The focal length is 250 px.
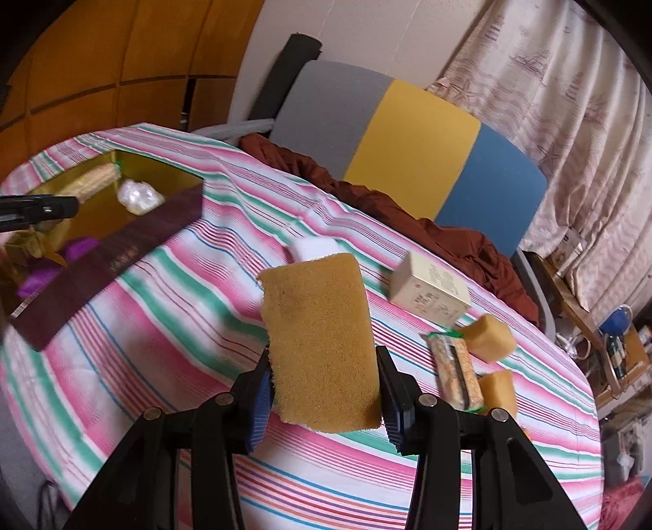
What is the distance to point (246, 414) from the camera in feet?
0.23

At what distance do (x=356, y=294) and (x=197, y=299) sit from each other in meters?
0.16

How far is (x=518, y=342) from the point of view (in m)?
0.34

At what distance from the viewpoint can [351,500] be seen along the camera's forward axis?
0.423 feet

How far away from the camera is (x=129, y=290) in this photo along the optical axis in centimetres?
18.1

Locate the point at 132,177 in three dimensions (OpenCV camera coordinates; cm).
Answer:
(-31.9, -17.9, 29.8)

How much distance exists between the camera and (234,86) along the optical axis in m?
1.02

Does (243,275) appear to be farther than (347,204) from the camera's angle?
No

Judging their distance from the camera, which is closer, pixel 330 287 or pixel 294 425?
pixel 330 287

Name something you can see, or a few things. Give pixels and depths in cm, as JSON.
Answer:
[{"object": "mustard-yellow sponge", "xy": [322, 346], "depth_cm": 9.2}, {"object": "gold-lined maroon box", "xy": [122, 240], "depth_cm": 17.3}]

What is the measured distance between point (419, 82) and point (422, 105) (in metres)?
0.27

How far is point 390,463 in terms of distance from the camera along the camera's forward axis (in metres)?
0.16

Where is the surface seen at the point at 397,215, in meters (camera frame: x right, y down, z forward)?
(0.134, -0.128, 0.438)

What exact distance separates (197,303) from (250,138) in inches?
18.80

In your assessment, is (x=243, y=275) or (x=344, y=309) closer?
(x=344, y=309)

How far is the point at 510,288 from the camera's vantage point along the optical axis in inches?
21.91

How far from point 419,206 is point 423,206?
0.046ft

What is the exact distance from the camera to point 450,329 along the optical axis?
0.30m
